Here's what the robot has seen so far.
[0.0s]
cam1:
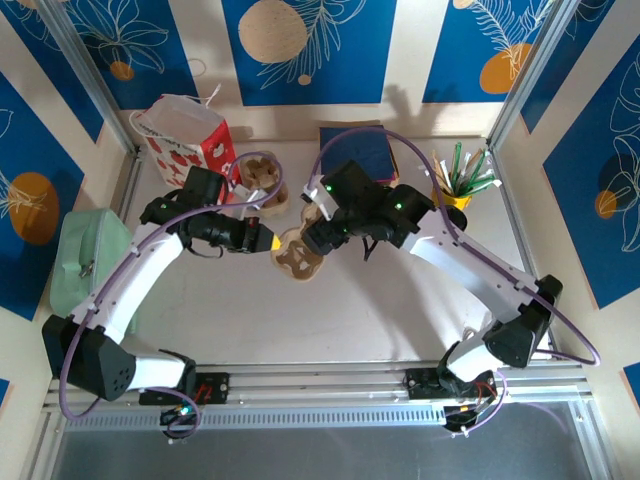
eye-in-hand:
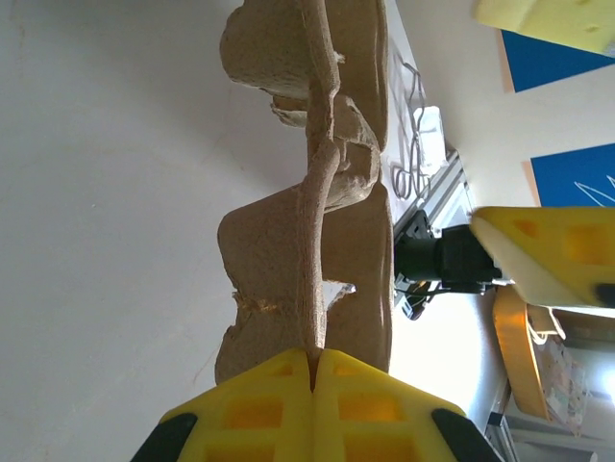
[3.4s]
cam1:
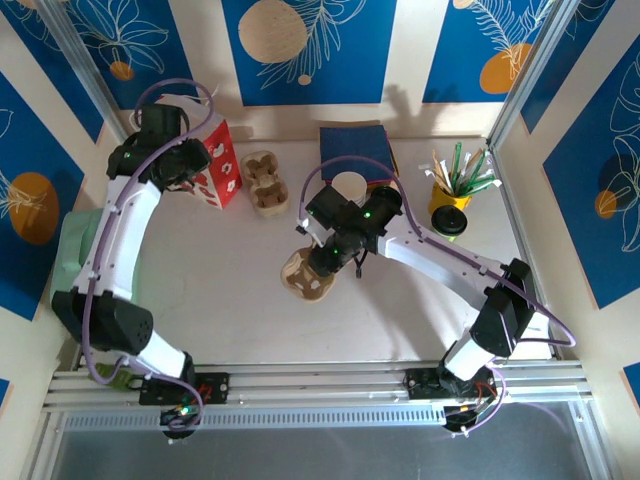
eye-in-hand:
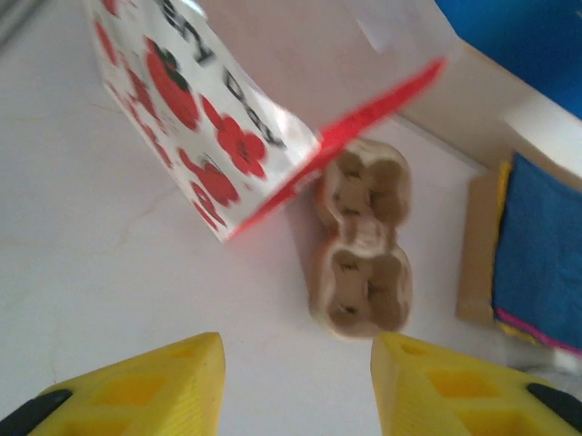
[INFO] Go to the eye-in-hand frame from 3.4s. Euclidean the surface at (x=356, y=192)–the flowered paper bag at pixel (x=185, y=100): 249 mm
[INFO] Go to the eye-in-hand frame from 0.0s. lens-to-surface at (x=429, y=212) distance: 657 mm
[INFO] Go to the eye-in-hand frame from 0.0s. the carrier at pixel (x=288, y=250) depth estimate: 98 mm
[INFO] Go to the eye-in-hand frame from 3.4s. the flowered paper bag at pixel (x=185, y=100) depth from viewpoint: 207 mm
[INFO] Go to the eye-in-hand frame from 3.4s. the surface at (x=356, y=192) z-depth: 412 mm
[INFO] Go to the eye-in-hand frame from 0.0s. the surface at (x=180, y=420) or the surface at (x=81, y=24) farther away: The surface at (x=81, y=24)
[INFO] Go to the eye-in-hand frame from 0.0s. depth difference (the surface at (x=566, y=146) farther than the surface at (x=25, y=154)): 399 mm
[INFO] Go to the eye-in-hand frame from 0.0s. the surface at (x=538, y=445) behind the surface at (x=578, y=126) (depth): 311 mm
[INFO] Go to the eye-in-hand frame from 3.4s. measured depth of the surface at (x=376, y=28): 172 mm
